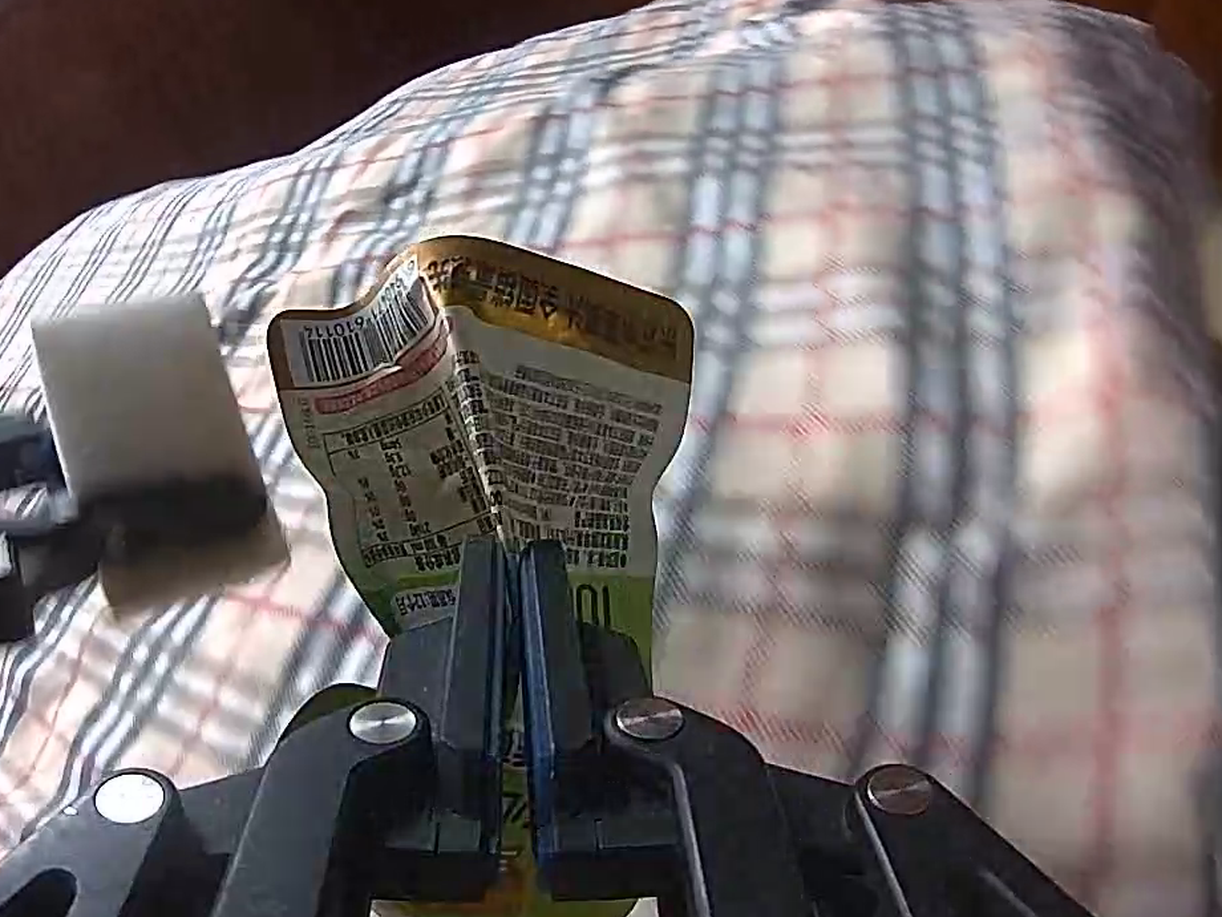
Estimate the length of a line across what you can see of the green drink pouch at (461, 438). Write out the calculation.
Actual size ≈ 6.8 cm
Edges: (284, 414), (665, 467)
Apparent size = √((665 − 284)² + (467 − 414)²) = 385 px
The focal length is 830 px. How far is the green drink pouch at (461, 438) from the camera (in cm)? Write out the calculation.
Depth = focal length × actual size / apparent size = 830 × 6.8 / 385 = 14.7 cm
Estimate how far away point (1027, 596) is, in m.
0.136
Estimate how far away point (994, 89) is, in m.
0.234
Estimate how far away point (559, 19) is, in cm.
113.6
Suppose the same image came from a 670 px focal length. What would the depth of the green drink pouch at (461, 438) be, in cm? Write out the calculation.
Depth = focal length × actual size / apparent size = 670 × 6.8 / 385 = 11.8 cm
